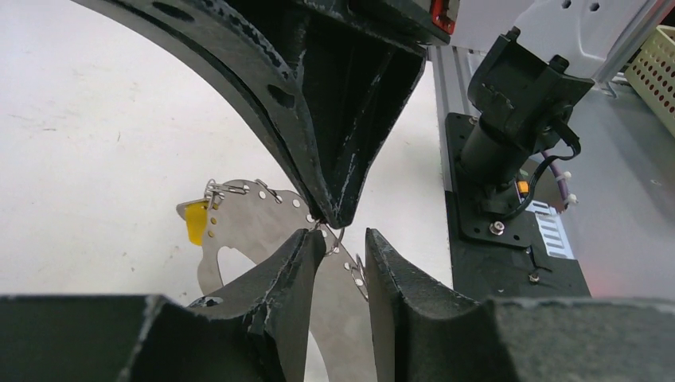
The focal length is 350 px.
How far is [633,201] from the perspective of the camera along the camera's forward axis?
15.54 inches

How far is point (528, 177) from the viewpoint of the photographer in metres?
0.390

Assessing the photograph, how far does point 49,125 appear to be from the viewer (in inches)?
13.44

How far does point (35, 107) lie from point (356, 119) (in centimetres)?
39.8

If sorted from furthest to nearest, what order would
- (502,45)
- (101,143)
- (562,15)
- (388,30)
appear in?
1. (101,143)
2. (502,45)
3. (562,15)
4. (388,30)

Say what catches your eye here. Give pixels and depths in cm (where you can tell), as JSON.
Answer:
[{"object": "cream basket", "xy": [657, 64], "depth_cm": 52.1}, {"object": "yellow tag", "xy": [197, 222]}, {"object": "keyring", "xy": [255, 216]}, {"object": "small wire ring", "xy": [340, 239]}]

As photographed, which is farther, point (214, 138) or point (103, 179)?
point (214, 138)

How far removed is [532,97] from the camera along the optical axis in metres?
0.274

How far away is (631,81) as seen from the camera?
0.562 metres

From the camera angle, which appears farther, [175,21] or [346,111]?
[346,111]

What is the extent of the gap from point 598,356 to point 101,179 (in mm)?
376

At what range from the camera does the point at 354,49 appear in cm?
11.7

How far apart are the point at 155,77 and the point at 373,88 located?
38.6 cm

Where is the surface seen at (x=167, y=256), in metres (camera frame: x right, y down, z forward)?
(-0.141, 0.050, 0.278)

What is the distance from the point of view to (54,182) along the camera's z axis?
305mm

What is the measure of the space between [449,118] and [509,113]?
0.474ft

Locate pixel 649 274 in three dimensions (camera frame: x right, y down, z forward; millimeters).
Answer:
(298, 77, 331)

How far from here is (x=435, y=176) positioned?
37.8 centimetres
